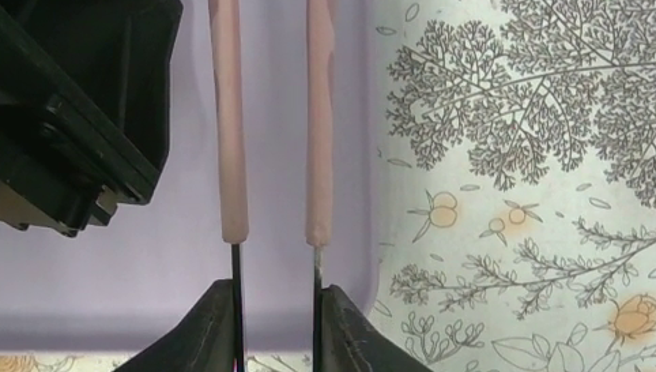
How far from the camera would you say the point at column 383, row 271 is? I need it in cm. 25.5 centimetres from the camera.
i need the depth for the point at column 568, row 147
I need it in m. 0.247 metres from the camera.
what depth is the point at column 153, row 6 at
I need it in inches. The camera is 7.8 inches from the point at column 153, row 6.
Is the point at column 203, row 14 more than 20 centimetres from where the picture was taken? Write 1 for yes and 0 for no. 1
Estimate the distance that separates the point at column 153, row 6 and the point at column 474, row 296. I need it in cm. I get 17.2 centimetres.
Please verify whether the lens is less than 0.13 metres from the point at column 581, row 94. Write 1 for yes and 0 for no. 0
